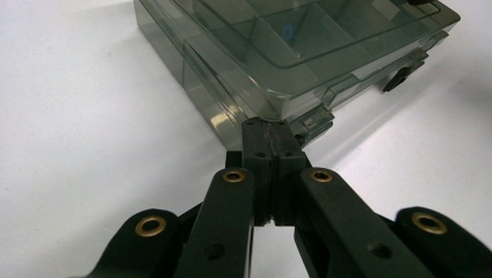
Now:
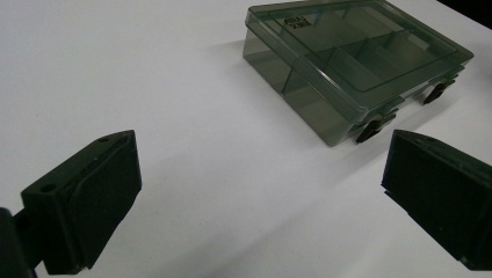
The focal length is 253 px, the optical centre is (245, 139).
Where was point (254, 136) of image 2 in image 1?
[127, 157]
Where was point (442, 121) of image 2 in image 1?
[403, 114]
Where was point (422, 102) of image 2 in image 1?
[382, 90]
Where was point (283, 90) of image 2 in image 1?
[183, 82]
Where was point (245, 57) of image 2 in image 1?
[140, 28]
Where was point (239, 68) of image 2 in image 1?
[129, 46]
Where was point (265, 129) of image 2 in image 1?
[147, 144]
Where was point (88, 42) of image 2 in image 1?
out of view
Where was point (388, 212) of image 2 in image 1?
hidden
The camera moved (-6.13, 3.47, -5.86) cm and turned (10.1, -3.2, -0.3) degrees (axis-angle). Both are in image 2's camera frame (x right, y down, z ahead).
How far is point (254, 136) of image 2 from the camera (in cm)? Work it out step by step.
Same point in image 1: (127, 157)
Lens distortion: small
Without the rotation = (127, 157) rotated by (-10.1, 3.2, 0.3) degrees = (141, 201)
Shift in x = 141 - 254 = -113 px
Pixels from centre = 141 - 245 = -104 px
Depth = (focal length * move right - pixels from centre * move ahead) / shift = (253 * (-6.13) - (-104) * (-5.86)) / (-113) = (-1550.89 - 609.44) / (-113) = -2160.33 / (-113) = 19.1 cm
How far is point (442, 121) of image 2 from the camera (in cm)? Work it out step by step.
Same point in image 1: (403, 114)
Lens distortion: small
Without the rotation = (403, 114) rotated by (-10.1, 3.2, 0.3) degrees = (423, 160)
Shift in y = 160 - 121 = 39 px
Pixels from centre = 160 - 139 = 21 px
Depth = (focal length * move down - pixels from centre * move ahead) / shift = (253 * 3.47 - 21 * (-5.86)) / 39 = (877.91 - (-123.06)) / 39 = 1000.97 / 39 = 25.7 cm
